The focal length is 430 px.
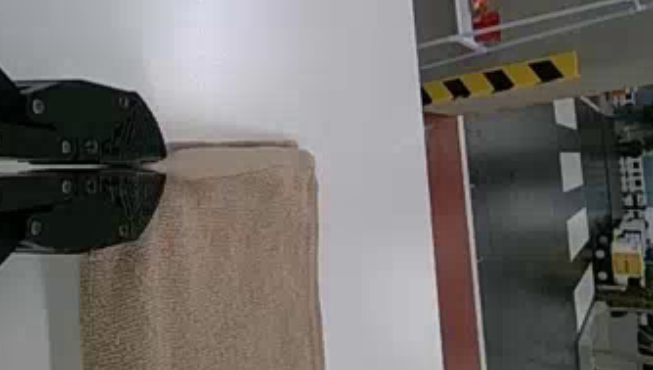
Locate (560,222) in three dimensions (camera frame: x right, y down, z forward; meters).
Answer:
(2.921, 0.459, 5.434)

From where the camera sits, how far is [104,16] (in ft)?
0.70

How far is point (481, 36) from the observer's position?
1717 mm

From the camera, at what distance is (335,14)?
1.233 feet

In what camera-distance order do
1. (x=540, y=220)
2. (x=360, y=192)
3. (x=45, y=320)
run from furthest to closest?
(x=540, y=220) → (x=360, y=192) → (x=45, y=320)

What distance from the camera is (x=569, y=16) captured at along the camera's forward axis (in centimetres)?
163.6

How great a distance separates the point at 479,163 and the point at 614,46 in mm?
1665

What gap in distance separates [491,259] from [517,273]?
2.230 feet

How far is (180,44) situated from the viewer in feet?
0.82

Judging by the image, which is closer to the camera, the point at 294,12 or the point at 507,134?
the point at 294,12

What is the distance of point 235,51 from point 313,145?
99 mm

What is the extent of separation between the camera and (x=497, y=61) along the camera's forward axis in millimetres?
1843

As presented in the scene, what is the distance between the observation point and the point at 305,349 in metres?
0.30

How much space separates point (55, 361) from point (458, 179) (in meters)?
2.83

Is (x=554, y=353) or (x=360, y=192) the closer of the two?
(x=360, y=192)

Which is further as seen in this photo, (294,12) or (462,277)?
(462,277)

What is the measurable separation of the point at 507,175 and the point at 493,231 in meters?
0.67

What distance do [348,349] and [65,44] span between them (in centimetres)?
30.5

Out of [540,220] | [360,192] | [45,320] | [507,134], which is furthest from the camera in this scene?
[540,220]

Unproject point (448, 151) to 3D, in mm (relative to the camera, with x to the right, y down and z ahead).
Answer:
(784, -217, 2755)

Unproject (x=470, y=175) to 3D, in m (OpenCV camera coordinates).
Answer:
(1.014, -0.073, 3.041)

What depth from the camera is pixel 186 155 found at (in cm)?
23.6

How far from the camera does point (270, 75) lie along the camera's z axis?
31.0 centimetres
